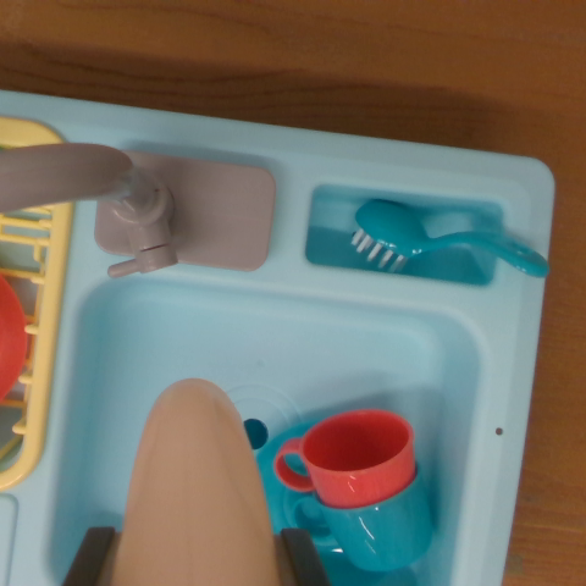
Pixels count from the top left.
1. Up or down: where is the red cup seen at column 360, row 454 in the image relative to the grey faucet seen at column 137, row 217?
down
2. Would a person carrying the grey faucet seen at column 137, row 217 over to the teal brush seen at column 440, row 244 have to move it toward the right or the left side of the photo?
right
3. Which horizontal direction does the yellow dish rack seen at column 37, row 403 take toward the teal cup seen at column 385, row 528 in this image, right or left?
right
4. For the teal cup seen at column 385, row 528 to end up at the light blue sink basin seen at column 171, row 342, does it shift right or left?
left
5. Does the teal cup seen at column 385, row 528 need to move down or up in the image so that it reaches the grey faucet seen at column 137, row 217?
up
6. To end up at the light blue sink basin seen at column 171, row 342, should the red cup seen at column 360, row 454 be nudged left or right?
left
7. The teal brush seen at column 440, row 244 is the goal: which vertical direction on screen gets the red cup seen at column 360, row 454 there?
up
